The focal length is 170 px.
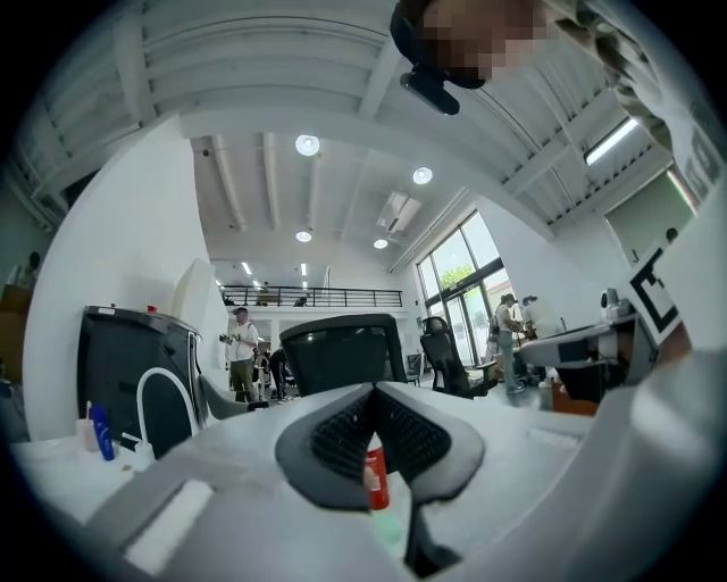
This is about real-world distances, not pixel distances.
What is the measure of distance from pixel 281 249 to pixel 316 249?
4.050ft

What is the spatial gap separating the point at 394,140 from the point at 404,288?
227.38 inches

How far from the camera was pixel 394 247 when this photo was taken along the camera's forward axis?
6.550 meters

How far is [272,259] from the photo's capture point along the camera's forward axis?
5.301 metres

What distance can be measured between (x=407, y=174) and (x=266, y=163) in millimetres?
3709

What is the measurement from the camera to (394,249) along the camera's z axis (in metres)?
6.644

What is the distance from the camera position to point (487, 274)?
363.0cm

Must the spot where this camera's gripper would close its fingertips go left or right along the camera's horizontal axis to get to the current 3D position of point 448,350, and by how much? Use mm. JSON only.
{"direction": "right", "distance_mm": 671}

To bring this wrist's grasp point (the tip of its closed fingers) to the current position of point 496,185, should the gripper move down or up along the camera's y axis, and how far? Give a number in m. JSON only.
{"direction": "up", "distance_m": 1.223}

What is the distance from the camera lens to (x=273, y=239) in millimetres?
5342

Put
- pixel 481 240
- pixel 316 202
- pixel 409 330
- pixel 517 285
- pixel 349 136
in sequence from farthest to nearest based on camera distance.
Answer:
1. pixel 409 330
2. pixel 316 202
3. pixel 481 240
4. pixel 517 285
5. pixel 349 136

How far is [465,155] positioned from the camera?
49.07 inches

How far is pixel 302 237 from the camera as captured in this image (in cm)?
512.5

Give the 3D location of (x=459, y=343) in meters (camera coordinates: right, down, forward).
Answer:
(2.618, 1.387, 4.447)

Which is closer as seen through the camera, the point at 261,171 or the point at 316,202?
the point at 261,171

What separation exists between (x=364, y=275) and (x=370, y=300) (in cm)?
100.2

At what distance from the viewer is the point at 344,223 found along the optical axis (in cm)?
550.9

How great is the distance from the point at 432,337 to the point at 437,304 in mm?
4199

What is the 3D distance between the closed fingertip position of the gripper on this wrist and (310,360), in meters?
0.538

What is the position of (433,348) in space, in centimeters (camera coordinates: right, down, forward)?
(60.2, 48.8, 147.7)

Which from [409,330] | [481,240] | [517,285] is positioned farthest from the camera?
[409,330]

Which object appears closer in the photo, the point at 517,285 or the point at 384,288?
the point at 517,285

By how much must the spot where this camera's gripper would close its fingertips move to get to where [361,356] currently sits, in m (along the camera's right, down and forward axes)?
(-0.027, 0.134, 0.395)

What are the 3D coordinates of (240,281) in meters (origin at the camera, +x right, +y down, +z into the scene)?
(-4.367, -0.484, 5.036)

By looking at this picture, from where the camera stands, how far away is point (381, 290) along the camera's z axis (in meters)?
6.335

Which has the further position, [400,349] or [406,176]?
[406,176]

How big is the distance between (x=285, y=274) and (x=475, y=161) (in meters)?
5.775
